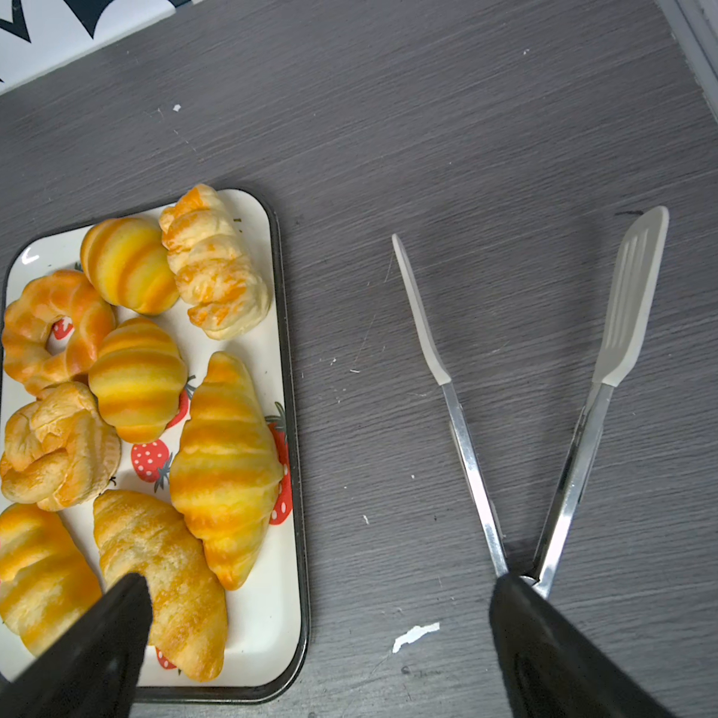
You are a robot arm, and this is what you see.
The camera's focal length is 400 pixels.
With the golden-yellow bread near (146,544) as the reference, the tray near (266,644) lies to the right in the picture.
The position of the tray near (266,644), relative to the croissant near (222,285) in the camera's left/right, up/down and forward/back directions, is 3.3 cm to the right, 23.0 cm down and 1.2 cm back.
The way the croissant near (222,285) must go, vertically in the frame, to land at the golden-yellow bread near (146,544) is down.
